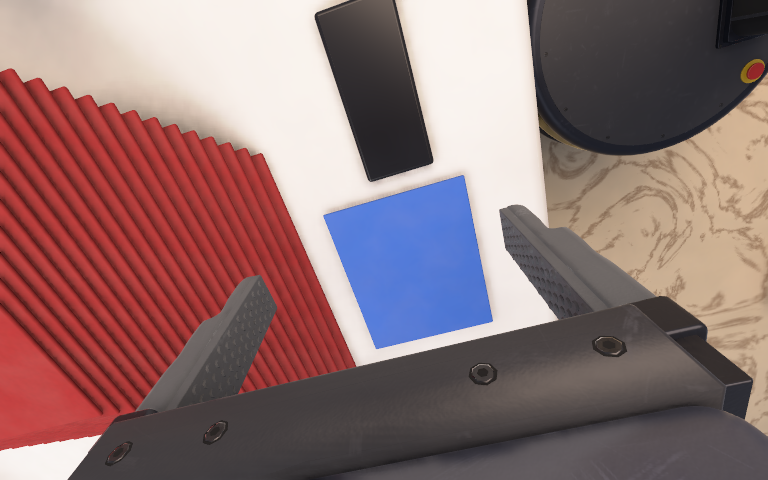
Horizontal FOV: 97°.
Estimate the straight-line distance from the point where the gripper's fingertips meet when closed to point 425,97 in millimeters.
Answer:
215

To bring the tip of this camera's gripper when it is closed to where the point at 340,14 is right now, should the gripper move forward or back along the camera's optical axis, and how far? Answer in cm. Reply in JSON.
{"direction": "forward", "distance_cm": 12.2}

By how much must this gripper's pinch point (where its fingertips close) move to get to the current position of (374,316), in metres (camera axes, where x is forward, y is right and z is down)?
(0.253, -0.010, 0.082)

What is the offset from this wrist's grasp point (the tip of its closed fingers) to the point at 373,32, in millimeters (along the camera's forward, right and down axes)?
(128, -7, -183)

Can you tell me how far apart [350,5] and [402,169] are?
0.141 meters

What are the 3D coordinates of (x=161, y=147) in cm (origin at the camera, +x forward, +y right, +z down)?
(29.6, -19.4, -8.1)

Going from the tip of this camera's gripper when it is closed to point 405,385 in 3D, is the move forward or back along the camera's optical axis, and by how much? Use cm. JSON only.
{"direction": "back", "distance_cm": 9.5}

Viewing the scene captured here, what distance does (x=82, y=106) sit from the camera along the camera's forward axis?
0.267 metres

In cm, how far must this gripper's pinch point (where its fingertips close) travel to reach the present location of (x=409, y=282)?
23.9

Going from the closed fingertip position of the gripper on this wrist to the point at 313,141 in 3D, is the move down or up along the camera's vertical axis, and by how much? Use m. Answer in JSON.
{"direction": "up", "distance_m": 0.105}

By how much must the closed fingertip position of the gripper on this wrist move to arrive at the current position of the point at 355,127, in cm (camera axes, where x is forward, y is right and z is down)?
(16.0, -2.5, -11.4)

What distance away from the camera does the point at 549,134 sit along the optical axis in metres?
0.887

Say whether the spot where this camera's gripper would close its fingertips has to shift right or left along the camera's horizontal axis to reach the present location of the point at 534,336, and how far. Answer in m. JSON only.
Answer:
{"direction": "right", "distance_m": 0.029}

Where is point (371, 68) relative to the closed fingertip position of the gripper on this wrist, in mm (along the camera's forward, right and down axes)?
(139, -9, -159)

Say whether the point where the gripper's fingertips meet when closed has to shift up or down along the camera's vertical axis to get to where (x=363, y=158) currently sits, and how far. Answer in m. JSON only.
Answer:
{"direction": "up", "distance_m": 0.088}

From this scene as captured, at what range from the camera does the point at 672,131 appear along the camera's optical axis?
31.58 inches

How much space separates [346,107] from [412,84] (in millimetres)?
62

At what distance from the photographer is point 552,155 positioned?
3.532 feet

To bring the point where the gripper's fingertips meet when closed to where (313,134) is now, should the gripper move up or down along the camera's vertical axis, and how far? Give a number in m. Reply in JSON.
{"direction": "up", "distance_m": 0.111}

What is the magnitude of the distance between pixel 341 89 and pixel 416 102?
68 mm
